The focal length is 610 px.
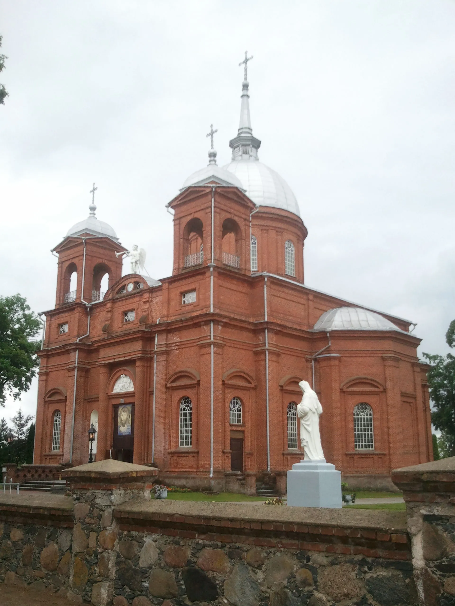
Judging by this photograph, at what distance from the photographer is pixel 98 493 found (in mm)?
7387

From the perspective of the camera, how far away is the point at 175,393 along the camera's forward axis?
27.4m

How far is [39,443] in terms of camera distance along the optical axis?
1355 inches

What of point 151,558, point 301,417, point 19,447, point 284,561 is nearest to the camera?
point 284,561

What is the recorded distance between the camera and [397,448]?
1135 inches

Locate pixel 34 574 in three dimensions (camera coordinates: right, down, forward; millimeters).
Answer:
(-2537, 3570, 8070)

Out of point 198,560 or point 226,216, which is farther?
point 226,216

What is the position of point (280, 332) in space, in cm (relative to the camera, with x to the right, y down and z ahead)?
(253, 138, 2906)

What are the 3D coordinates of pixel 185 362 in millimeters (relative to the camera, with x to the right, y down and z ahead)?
(-1840, 2637, 27203)

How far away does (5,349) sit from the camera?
127ft

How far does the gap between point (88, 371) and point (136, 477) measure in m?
26.7

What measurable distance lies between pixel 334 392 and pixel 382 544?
24844mm

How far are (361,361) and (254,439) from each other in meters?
6.81

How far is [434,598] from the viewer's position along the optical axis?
15.0 ft

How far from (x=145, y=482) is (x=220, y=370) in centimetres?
1850

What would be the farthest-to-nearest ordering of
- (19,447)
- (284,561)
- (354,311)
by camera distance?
(19,447)
(354,311)
(284,561)

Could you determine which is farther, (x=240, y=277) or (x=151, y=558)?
(x=240, y=277)

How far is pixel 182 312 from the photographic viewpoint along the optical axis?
2800 centimetres

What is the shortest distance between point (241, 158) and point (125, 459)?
823 inches

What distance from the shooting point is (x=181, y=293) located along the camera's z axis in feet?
92.8

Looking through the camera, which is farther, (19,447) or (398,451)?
(19,447)

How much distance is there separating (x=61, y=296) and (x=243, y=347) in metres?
13.6

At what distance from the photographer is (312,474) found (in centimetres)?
1390
